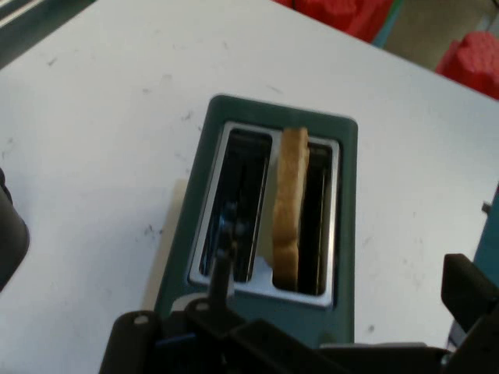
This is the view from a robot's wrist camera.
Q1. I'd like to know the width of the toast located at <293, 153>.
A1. 1.6 cm

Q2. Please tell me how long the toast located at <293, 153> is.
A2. 10.5 cm

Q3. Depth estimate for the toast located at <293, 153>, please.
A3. 29.5 cm

